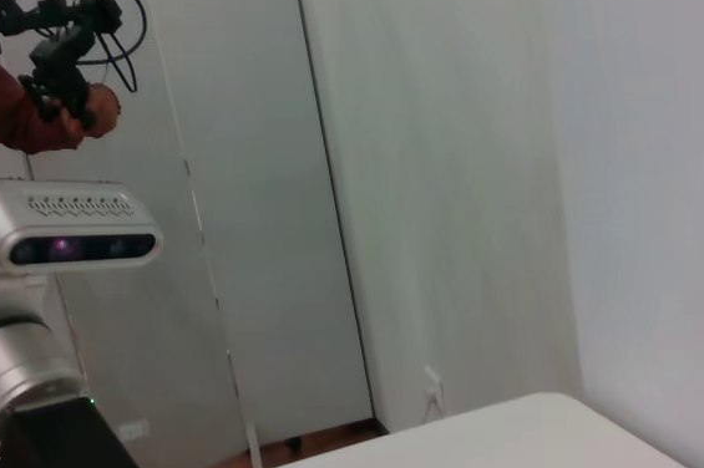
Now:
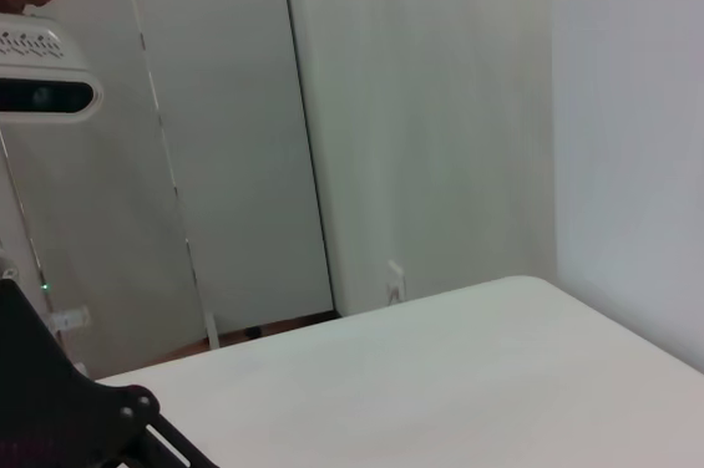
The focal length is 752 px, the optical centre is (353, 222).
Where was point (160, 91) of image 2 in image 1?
[202, 210]
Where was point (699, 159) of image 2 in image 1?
[698, 285]
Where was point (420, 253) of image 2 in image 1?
[456, 360]
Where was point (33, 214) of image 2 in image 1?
[82, 332]
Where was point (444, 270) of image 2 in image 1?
[480, 377]
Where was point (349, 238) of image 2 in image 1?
[386, 345]
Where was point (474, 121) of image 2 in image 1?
[499, 234]
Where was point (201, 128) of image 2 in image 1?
[240, 243]
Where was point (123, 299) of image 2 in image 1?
[167, 412]
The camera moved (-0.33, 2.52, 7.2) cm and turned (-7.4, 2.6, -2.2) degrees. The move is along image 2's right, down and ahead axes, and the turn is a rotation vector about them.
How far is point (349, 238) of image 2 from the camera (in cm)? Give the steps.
Same point in image 1: (386, 345)
Lens distortion: small
Without the rotation = (386, 345) rotated by (7.4, -2.6, 2.2) degrees = (349, 247)
Disparity in y = 247 - 238 = 9 px, too small to triangulate
Depth ≈ 203.3 cm
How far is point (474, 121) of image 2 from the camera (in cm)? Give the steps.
Same point in image 1: (499, 234)
Lens distortion: small
Without the rotation = (499, 234) rotated by (7.4, -2.6, 2.2) degrees = (466, 142)
Disparity in y = 142 - 121 = 21 px
Pixels from centre = 142 - 222 = -80 px
Depth = (focal length · move down - pixels from centre · move ahead) / disparity = (752 · 2.52 - (-80) · 7.2) / 21 = (1895.04 - (-576)) / 21 = 2471.04 / 21 = 117.7 cm
